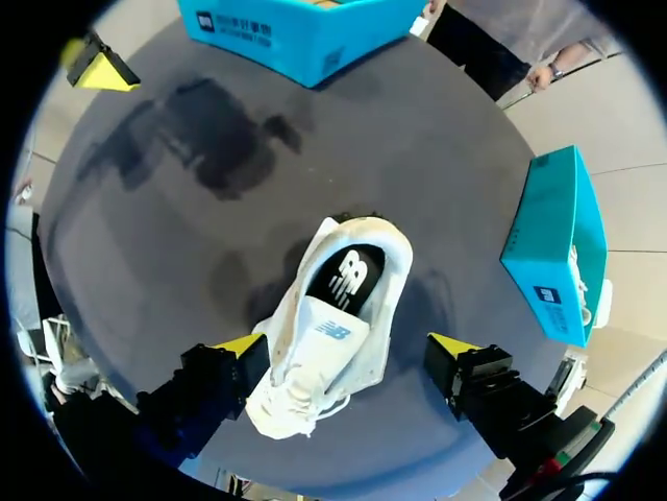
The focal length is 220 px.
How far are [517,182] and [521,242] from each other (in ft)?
0.484

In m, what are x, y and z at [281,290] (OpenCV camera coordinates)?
(-0.077, 0.039, 0.247)

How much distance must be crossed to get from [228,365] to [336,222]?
0.197 m

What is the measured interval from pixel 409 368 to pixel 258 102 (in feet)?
1.437

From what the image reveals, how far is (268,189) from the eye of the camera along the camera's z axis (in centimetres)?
24.0

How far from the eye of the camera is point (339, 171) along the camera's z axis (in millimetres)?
257

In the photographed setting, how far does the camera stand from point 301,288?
0.161 metres

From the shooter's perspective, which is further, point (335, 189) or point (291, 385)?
point (335, 189)

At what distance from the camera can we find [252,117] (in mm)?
231

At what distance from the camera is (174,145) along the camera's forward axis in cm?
20.6

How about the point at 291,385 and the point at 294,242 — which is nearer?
the point at 291,385

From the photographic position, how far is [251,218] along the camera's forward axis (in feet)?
0.778

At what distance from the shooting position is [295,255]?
0.818 feet

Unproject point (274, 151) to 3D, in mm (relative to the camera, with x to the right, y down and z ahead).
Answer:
(-91, -130, 240)

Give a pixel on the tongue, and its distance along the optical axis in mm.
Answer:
[325,332], 170 mm

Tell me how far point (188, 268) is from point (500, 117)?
64.2 centimetres

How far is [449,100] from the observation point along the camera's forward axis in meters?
0.295

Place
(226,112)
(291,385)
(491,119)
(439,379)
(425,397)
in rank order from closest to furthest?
(439,379)
(291,385)
(226,112)
(425,397)
(491,119)
